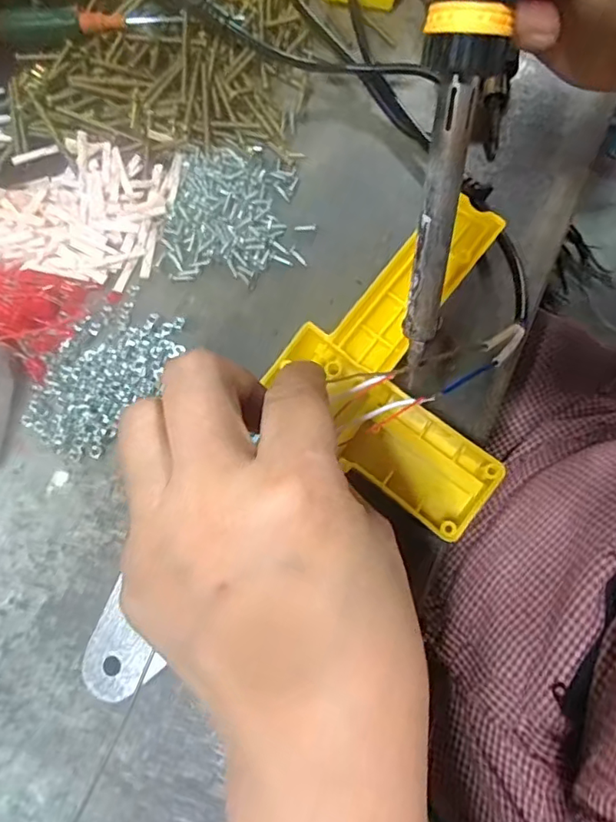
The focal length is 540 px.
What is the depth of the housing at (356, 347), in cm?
25.8
